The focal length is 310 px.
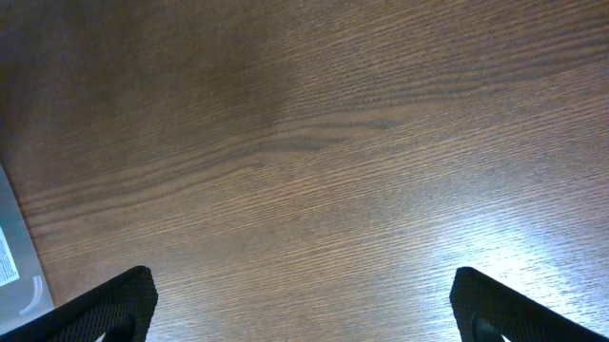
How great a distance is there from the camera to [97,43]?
9.32 inches

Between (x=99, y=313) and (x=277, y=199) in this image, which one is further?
(x=277, y=199)

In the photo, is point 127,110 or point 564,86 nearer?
point 564,86

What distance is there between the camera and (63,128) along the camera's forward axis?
0.25 m

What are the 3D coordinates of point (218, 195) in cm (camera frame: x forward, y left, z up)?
(23.7, 6.4, -1.9)

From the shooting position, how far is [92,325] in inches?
2.68

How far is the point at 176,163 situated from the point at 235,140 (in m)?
0.05

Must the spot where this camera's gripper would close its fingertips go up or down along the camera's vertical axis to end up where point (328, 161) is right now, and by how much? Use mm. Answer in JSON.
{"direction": "up", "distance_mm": 41}

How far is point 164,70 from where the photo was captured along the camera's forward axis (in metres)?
0.23

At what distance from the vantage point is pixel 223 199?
9.31 inches

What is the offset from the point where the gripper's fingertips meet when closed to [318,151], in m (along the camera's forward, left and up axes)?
(0.129, -0.012, 0.048)

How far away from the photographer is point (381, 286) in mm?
228

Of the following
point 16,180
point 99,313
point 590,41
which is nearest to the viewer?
point 99,313

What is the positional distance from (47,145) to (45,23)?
0.316ft

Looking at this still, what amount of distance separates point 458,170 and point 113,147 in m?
0.26

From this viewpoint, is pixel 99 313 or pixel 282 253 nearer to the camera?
pixel 99 313

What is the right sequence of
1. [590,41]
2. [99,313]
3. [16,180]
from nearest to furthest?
[99,313] < [590,41] < [16,180]

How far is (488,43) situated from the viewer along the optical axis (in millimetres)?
203

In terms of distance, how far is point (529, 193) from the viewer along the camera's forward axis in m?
0.21

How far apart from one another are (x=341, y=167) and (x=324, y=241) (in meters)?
0.06

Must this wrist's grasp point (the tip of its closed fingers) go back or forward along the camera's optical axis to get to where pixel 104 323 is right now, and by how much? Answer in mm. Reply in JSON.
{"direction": "back", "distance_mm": 23}

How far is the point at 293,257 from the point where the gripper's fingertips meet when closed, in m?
0.14

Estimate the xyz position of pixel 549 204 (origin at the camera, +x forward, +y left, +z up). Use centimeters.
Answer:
(20.8, -16.9, -2.4)

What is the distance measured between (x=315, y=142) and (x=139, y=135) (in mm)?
138

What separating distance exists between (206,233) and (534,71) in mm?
257

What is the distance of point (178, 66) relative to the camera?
0.756ft

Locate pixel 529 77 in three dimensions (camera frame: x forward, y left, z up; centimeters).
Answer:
(20.2, -15.0, 6.1)
